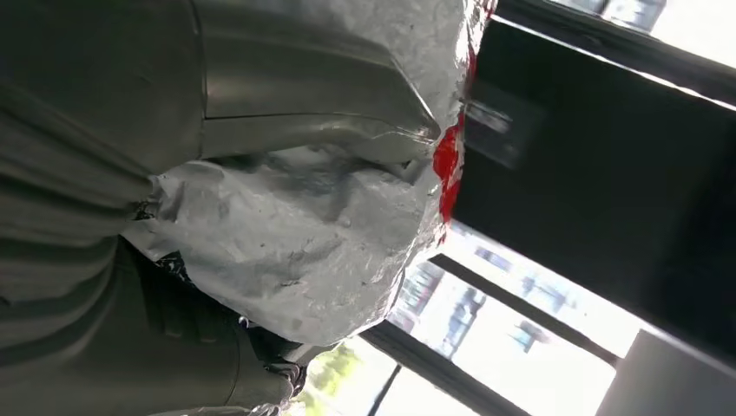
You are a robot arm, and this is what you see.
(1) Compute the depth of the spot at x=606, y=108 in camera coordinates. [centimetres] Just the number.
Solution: 22.2
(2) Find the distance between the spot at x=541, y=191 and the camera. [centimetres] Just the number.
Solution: 22.5
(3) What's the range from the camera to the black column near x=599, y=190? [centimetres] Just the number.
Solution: 21.8
